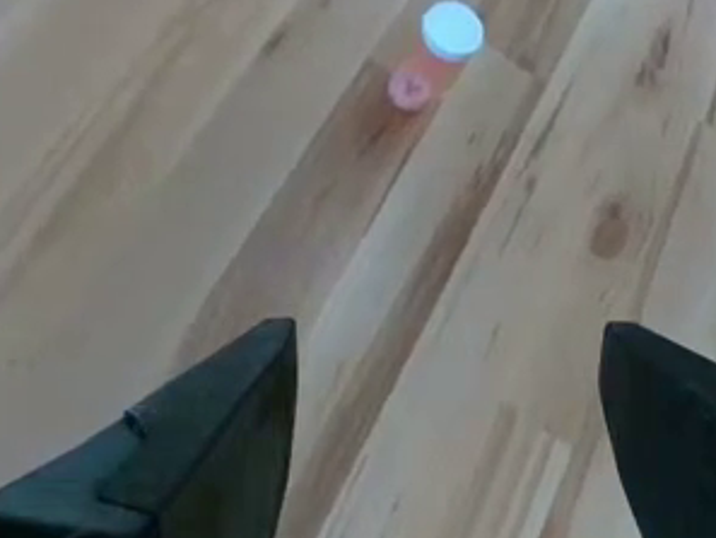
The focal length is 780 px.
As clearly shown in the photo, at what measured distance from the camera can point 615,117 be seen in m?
0.417

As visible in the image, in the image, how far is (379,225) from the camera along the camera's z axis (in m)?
0.360

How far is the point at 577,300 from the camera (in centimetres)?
37.8

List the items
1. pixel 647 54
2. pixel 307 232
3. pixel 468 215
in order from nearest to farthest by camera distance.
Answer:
1. pixel 307 232
2. pixel 468 215
3. pixel 647 54

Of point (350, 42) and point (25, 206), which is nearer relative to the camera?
point (25, 206)

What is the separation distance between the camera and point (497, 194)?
1.253ft

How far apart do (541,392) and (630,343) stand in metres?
0.273

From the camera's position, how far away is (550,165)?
395 mm

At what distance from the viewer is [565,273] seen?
1.250 ft

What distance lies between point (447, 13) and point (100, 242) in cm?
17.4

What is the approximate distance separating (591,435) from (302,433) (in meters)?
0.137

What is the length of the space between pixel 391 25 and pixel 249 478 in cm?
34.2

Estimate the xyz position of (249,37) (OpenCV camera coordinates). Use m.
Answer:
(-0.051, -0.110, 0.366)

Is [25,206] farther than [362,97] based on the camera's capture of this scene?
No

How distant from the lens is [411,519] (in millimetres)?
329

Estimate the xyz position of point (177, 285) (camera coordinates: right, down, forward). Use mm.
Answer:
(-74, 7, 326)

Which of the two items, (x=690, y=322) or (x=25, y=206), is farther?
(x=690, y=322)

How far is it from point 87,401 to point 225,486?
9.89 inches

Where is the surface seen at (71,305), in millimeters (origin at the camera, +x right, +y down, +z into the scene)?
(-112, 14, 313)

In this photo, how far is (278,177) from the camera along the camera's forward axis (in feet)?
1.154

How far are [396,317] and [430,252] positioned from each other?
3.6cm

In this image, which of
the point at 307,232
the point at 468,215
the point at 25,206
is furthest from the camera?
the point at 468,215

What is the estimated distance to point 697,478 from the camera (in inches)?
3.14
